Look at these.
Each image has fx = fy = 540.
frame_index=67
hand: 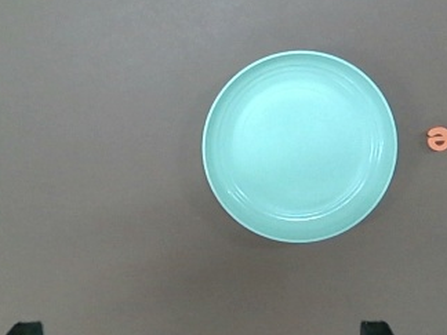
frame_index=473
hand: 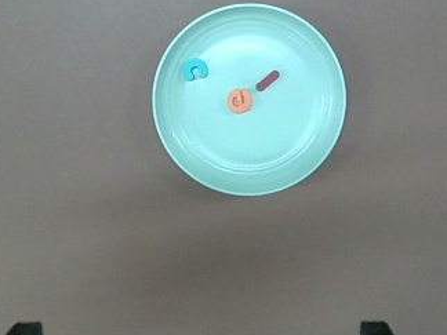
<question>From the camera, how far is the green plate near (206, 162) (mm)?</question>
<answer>568 mm</answer>
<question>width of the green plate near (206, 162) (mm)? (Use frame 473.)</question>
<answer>198 mm</answer>
